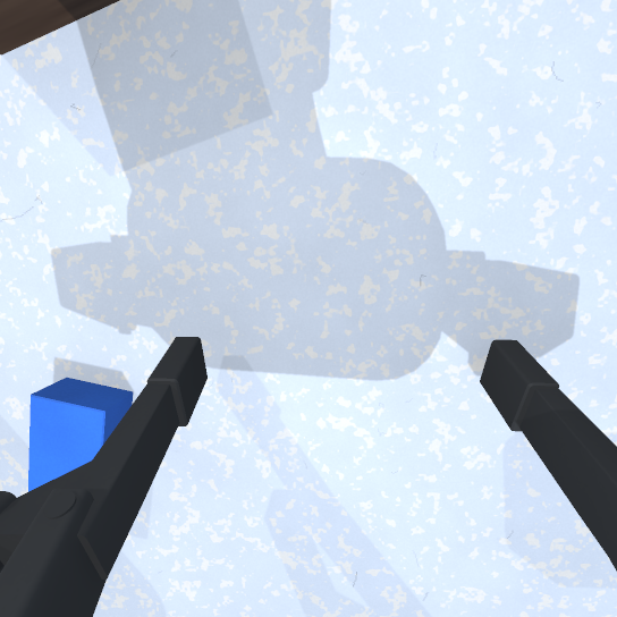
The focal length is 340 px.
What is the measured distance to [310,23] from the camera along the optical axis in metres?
0.100

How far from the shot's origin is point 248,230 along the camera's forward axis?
113 millimetres

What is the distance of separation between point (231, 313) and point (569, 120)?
12.0 cm

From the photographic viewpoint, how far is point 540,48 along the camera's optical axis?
0.096 meters

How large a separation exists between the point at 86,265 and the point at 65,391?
0.148 ft

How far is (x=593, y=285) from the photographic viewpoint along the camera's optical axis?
0.106 meters

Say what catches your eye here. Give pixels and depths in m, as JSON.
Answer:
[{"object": "block", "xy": [70, 425], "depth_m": 0.114}]

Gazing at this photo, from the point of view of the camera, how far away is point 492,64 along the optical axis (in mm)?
98

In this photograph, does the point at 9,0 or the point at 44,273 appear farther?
the point at 44,273

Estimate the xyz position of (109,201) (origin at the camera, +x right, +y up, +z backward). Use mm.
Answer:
(-68, 37, -115)

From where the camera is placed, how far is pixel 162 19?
0.103m

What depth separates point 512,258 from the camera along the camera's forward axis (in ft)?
0.350

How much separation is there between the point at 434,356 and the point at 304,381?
46 mm

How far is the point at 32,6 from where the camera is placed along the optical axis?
9.7 centimetres

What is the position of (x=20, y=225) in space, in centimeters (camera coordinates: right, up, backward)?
(-10.2, 3.0, -12.0)

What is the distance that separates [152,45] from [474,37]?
0.097 metres
